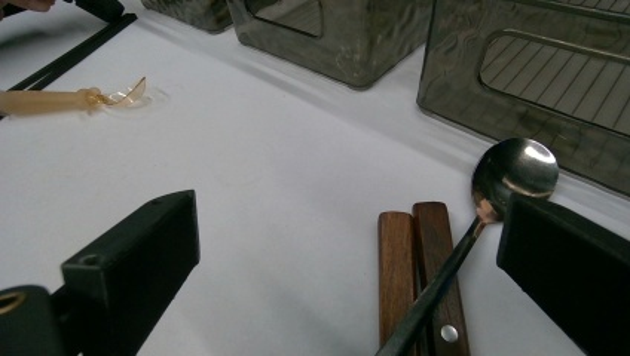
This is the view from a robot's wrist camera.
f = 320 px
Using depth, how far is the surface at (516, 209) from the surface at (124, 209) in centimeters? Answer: 19.3
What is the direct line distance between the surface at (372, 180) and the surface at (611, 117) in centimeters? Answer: 14.9
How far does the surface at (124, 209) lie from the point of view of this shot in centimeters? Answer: 18.6
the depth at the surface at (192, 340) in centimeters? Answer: 13.4
